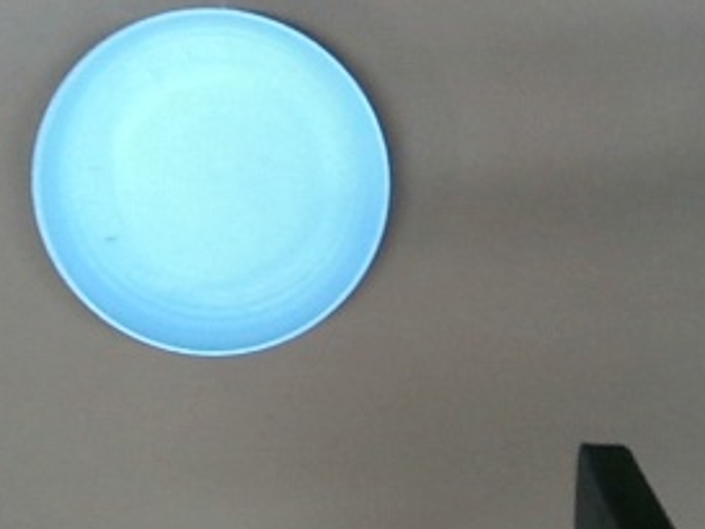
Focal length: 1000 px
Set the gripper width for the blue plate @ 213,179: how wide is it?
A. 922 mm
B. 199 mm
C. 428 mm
B
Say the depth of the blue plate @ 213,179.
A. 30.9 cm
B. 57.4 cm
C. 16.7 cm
B
